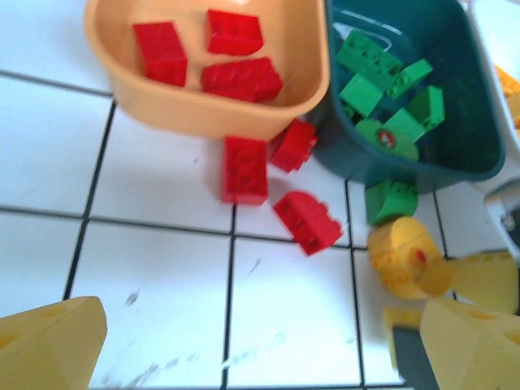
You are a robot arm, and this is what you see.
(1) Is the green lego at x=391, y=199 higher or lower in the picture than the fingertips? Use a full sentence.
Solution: In the picture, the green lego at x=391, y=199 appears higher than the fingertips.
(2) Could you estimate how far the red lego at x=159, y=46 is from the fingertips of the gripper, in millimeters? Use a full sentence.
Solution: The gap from the gripper tips to the red lego at x=159, y=46 is around 217 millimeters.
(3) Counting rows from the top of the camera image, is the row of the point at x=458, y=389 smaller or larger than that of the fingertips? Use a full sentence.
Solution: The row number is larger for the point at x=458, y=389.
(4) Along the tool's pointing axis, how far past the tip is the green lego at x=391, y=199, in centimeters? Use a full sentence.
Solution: For the fingertips to be even with the green lego at x=391, y=199, the arm must advance 16 centimeters.
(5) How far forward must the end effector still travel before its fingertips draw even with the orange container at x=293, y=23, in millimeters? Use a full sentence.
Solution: Along where the gripper points, the separation between its tips and the orange container at x=293, y=23 is 287 millimeters.
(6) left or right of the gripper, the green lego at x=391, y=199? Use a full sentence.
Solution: To reach the green lego at x=391, y=199, the hand has to go right.
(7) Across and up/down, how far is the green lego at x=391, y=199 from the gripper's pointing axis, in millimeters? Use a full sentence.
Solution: To line the gripper up with the green lego at x=391, y=199 in its own frame, it should move 105 millimeters right and 44 millimeters down.
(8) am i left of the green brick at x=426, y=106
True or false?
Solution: true
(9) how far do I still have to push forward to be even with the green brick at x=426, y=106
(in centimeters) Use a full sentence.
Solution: Looking down the gripper's axis, the fingertips are behind the green brick at x=426, y=106 by 25 centimeters.
